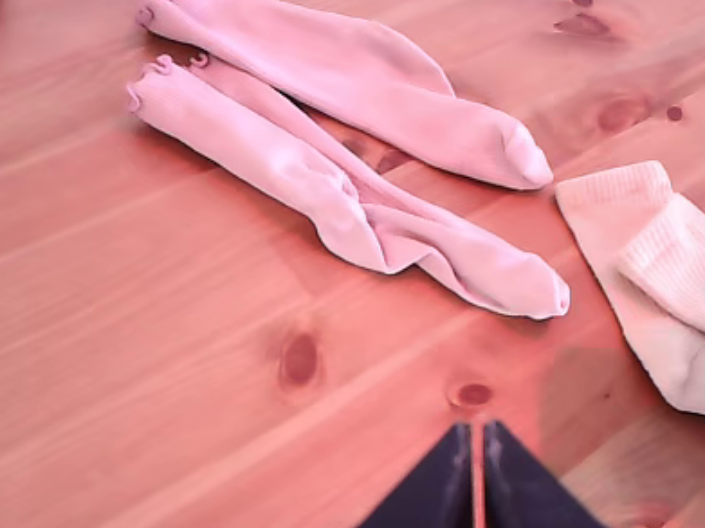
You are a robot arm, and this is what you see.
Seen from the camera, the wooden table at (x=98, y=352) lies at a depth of 14.9in.
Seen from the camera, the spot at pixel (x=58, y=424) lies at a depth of 14.2in.
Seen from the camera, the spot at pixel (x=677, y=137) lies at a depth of 19.4in.
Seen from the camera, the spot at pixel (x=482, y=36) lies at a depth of 20.4in.
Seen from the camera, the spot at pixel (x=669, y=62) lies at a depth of 20.8in.
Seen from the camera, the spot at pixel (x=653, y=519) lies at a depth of 14.2in.
